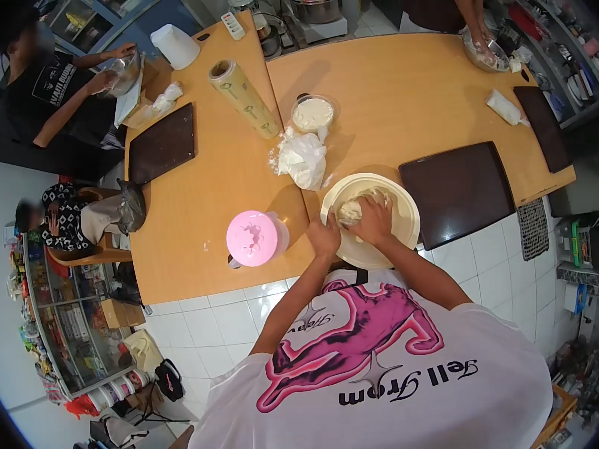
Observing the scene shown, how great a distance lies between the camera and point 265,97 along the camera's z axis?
66.3 cm

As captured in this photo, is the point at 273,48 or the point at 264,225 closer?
the point at 264,225

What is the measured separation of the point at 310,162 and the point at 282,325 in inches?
13.17

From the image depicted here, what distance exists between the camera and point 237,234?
0.477 meters

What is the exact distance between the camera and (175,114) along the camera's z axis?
0.735 metres

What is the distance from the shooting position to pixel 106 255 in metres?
1.160

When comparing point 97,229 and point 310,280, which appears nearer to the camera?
point 310,280

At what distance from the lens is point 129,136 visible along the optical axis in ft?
2.595

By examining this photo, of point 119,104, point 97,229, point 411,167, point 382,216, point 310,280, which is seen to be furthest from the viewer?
point 97,229

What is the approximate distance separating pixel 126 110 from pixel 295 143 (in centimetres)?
73.1

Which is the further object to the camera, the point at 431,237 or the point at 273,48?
the point at 273,48

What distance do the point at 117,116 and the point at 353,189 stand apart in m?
0.959

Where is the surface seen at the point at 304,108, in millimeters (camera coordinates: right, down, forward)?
(12, -339, 610)

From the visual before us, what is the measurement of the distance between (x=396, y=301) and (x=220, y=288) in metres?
0.513

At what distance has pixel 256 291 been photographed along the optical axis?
1.403m

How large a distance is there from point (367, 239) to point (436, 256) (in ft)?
3.284

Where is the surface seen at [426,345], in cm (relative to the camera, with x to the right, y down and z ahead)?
(13.7, 13.3, 19.7)

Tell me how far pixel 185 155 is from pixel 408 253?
737mm

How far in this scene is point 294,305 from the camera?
405mm

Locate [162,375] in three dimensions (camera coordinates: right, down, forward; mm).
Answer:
(-1238, 1329, 1435)

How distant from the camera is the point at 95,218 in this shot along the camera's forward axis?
0.958 meters

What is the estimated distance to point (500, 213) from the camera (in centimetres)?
49.8

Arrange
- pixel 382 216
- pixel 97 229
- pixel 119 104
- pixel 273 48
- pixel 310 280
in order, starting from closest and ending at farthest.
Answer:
pixel 310 280, pixel 382 216, pixel 119 104, pixel 97 229, pixel 273 48
